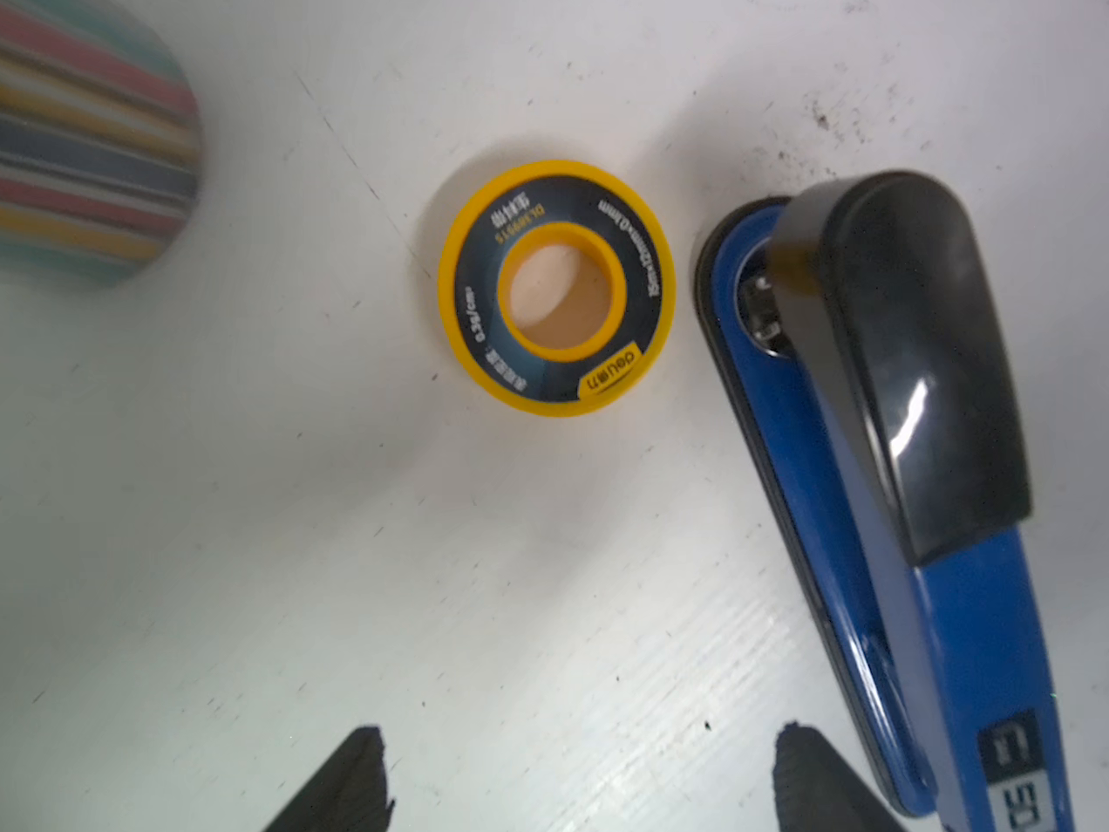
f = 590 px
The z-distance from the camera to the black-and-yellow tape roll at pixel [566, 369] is 13.4 cm.
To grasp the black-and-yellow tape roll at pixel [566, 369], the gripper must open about 5.3 cm.
